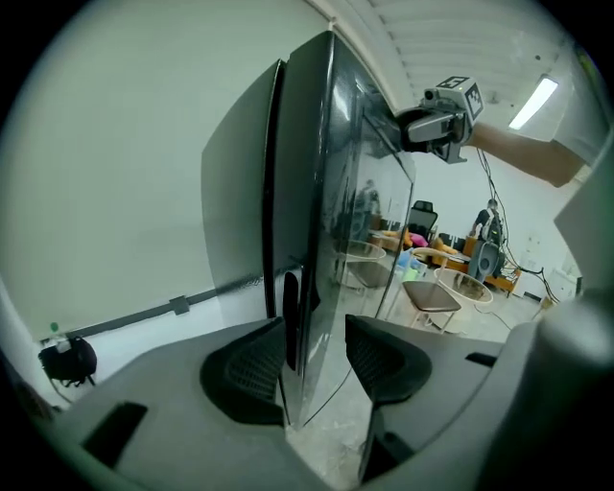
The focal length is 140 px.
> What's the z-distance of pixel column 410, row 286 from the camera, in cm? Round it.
Close to 96 cm.
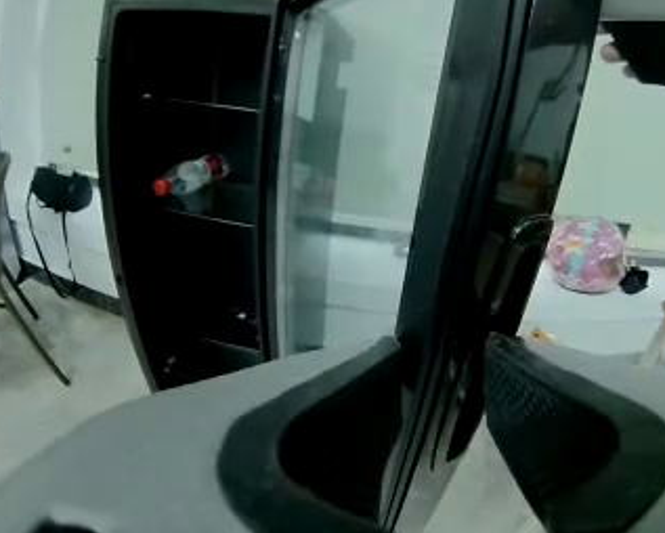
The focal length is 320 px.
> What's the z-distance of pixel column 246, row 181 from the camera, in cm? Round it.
Close to 83 cm.
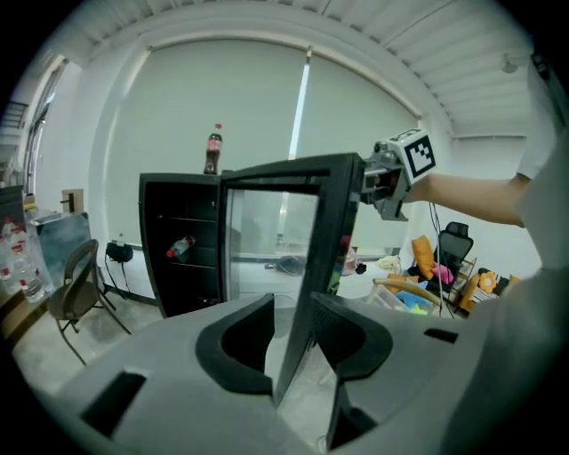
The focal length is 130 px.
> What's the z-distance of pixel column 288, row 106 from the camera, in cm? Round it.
Close to 87 cm.
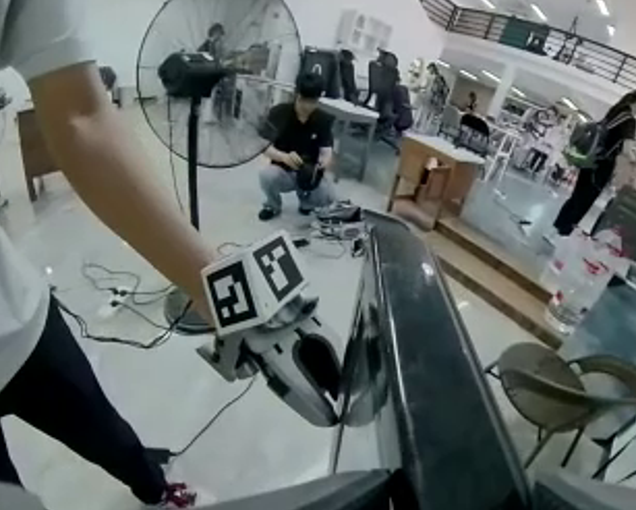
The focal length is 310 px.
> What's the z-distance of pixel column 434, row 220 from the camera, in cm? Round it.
Close to 265 cm.
